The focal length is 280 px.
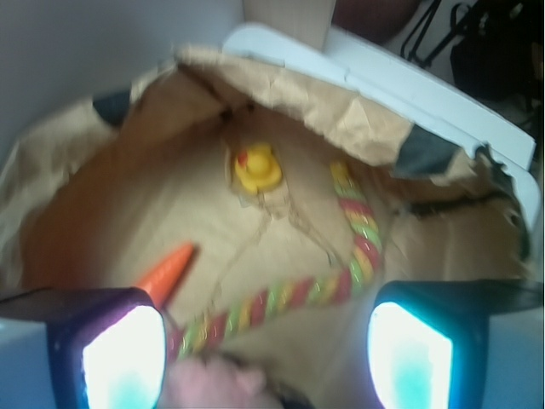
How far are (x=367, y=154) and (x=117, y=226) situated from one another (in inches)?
6.98

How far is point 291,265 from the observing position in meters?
0.202

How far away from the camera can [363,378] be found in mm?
182

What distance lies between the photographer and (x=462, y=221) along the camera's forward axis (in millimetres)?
136

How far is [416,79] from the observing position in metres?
0.226

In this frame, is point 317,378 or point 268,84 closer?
point 268,84

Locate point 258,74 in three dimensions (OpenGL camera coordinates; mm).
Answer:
(0, 49, -102)

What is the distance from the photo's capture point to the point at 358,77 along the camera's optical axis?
227mm

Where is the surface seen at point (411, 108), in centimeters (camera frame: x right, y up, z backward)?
(12.3, 8.0, -22.0)

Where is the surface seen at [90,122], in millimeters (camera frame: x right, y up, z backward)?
(-68, 35, -111)

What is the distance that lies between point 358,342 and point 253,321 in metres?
0.074

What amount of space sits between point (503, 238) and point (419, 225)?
0.084 meters

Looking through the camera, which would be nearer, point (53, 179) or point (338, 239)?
point (53, 179)

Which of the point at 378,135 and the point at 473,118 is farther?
the point at 473,118

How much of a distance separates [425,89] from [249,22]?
16.0cm

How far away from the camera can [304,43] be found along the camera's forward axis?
0.230 m

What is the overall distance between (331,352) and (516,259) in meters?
0.134

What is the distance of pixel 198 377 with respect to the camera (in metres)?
0.161

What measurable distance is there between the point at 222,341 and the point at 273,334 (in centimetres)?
3.5

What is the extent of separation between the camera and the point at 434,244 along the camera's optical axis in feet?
0.536

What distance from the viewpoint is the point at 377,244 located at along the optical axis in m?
0.192
